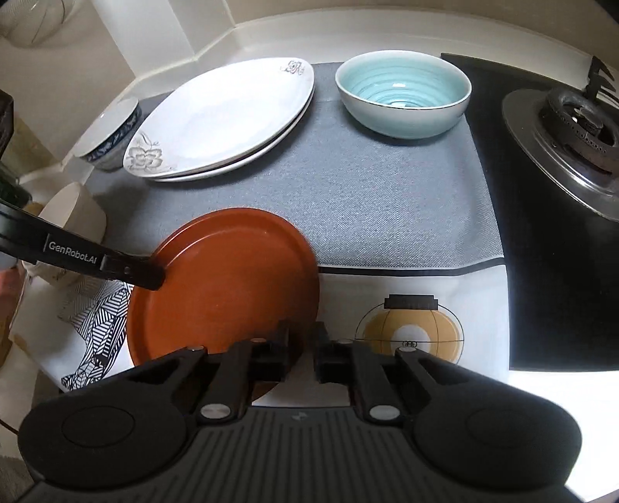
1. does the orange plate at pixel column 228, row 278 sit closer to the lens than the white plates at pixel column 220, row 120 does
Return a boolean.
True
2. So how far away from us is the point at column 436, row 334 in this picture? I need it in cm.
15.0 cm
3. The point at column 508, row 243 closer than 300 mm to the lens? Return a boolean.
True
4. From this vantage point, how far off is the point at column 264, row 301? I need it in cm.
16.8 cm
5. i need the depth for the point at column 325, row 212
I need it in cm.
20.7 cm
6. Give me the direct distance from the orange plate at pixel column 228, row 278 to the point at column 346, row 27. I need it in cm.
46.1 cm
